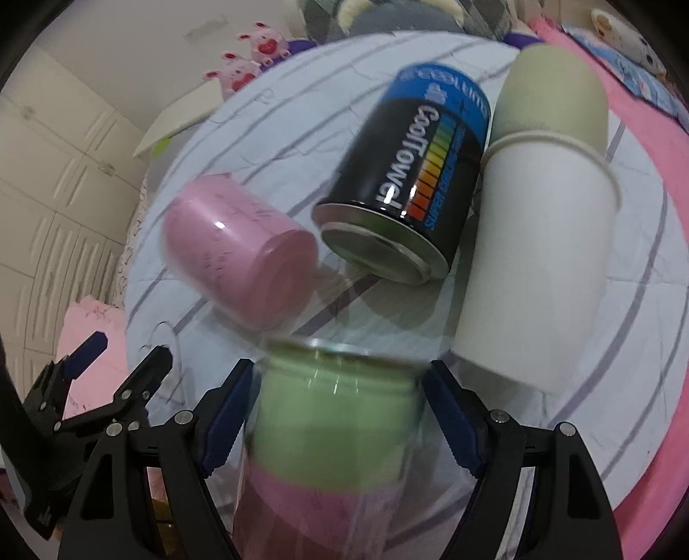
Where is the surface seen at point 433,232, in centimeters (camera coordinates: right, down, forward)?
(3.3, -2.2, 8.7)

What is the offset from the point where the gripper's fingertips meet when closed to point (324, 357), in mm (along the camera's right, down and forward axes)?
(-6, -17, -46)

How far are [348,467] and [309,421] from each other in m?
0.021

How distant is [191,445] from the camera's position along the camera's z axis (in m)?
0.062

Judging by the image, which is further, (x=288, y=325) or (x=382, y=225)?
(x=288, y=325)

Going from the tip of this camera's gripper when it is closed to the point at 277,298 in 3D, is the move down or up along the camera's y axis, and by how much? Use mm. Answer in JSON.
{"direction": "up", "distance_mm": 35}

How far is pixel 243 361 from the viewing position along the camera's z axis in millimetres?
107

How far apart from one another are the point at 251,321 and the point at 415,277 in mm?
78

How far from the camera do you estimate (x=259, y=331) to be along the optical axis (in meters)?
0.152

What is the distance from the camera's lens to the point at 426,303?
13.0cm

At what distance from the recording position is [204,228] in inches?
4.25

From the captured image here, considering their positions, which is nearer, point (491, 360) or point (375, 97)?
point (491, 360)

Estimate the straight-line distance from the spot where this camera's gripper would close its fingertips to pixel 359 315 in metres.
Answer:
0.029

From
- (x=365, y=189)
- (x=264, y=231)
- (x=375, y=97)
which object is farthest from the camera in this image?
(x=375, y=97)

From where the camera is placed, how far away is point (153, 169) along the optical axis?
2.850 feet

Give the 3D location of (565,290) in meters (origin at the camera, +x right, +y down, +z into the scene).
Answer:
(0.073, -0.002, 0.063)

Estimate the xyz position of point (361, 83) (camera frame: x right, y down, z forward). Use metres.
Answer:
(0.021, -0.199, 0.191)

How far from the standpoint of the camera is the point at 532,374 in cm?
6.5

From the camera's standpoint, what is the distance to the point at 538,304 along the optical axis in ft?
0.220

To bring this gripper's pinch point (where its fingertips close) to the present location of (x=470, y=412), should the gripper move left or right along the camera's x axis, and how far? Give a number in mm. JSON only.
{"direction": "right", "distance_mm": 42}

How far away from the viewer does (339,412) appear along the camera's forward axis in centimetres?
7.9

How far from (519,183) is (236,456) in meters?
0.202

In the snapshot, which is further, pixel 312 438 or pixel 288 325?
pixel 288 325

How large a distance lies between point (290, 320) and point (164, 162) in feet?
3.738

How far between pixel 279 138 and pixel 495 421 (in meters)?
0.241

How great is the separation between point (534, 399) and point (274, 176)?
0.222 metres

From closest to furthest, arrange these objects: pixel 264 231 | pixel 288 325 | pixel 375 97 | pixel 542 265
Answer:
pixel 542 265, pixel 264 231, pixel 288 325, pixel 375 97
